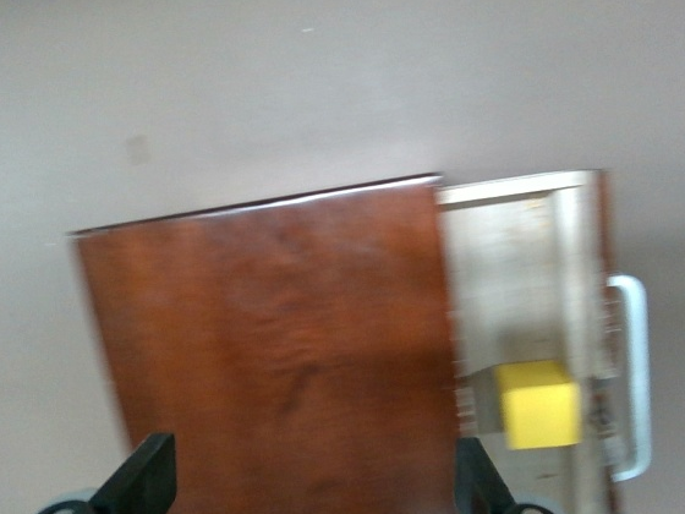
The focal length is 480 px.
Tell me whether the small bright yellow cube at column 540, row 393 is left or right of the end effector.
Looks like right.
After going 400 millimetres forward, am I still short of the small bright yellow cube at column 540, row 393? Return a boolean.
False
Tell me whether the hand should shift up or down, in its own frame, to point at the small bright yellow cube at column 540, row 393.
Move the gripper down.
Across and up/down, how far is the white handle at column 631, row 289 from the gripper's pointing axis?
Move 23.2 centimetres right and 2.7 centimetres up.
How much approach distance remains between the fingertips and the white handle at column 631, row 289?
Around 20.6 centimetres to go.
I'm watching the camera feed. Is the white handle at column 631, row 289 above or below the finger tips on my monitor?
In the image, the white handle at column 631, row 289 is above the finger tips.
